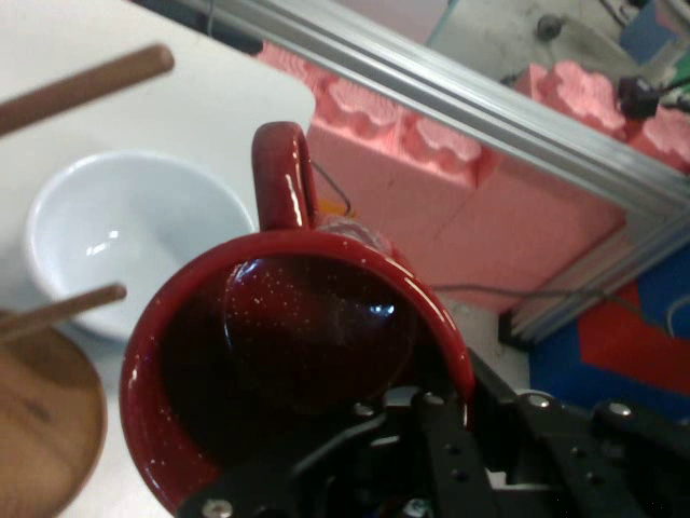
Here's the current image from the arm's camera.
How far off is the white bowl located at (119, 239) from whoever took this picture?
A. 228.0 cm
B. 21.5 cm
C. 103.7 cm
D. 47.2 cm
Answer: D. 47.2 cm
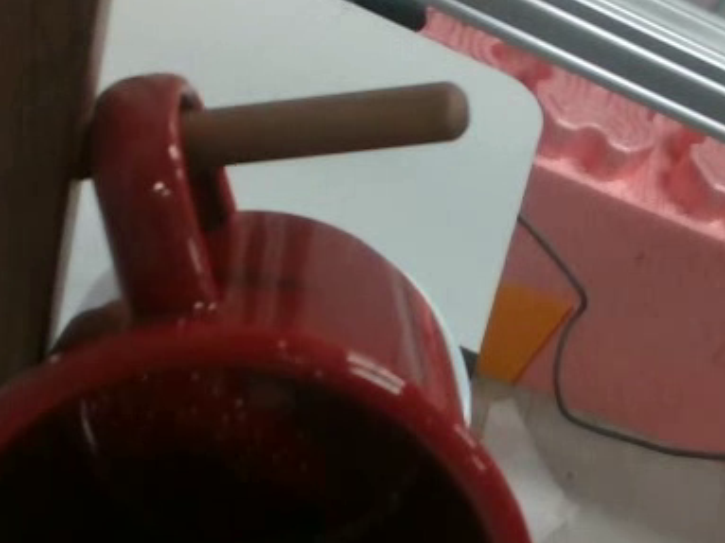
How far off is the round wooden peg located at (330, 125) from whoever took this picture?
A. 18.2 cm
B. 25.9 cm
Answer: A. 18.2 cm
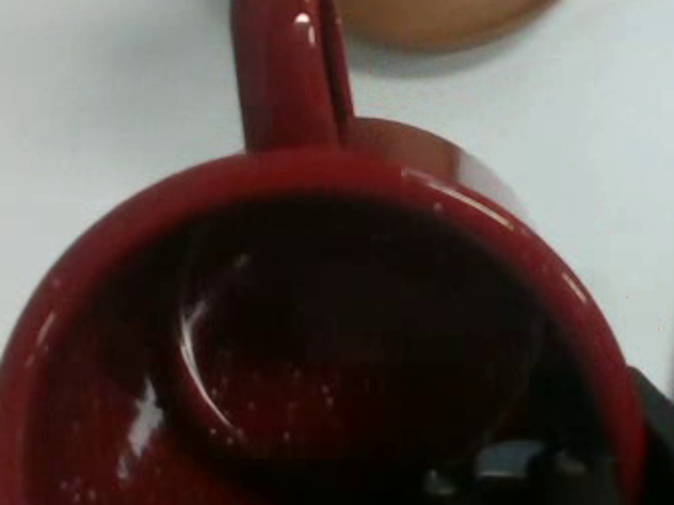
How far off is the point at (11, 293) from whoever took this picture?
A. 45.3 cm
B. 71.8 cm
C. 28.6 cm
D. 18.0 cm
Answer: A. 45.3 cm
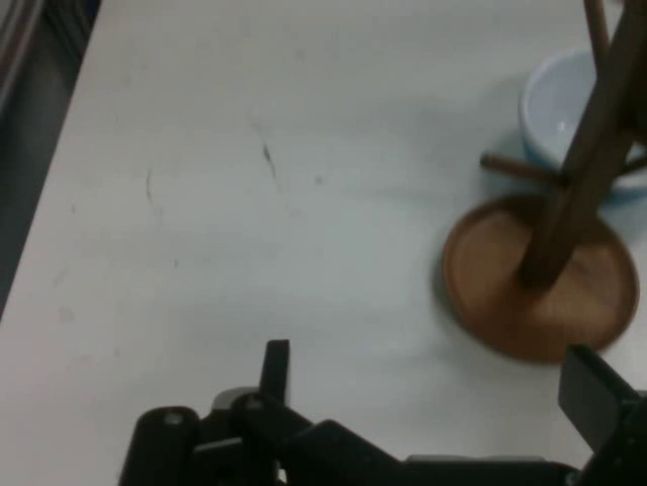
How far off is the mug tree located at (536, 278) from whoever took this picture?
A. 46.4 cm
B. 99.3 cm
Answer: A. 46.4 cm
